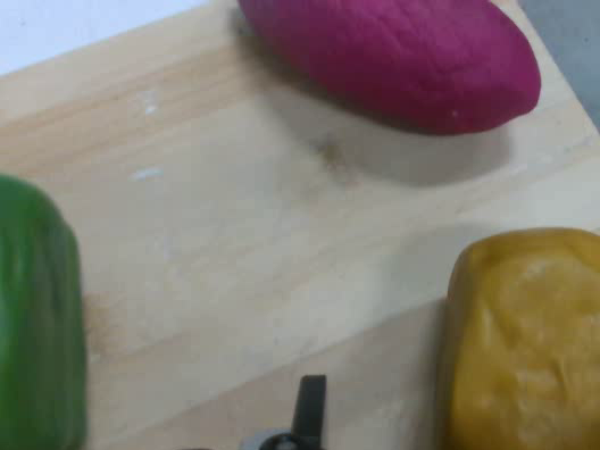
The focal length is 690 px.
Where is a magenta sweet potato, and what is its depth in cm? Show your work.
Location: (399, 57)
Endpoints: (290, 67), (538, 67)
Apparent size = 538 - 290 = 248 px
Physical size ≈ 8.6 cm
Depth = focal length * physical size / apparent size = 690 * 8.6 / 248 = 23.9 cm
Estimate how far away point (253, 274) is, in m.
0.236
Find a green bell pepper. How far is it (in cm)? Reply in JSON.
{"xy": [34, 342], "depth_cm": 16.4}
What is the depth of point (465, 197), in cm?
25.0
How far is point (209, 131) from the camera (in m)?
0.252
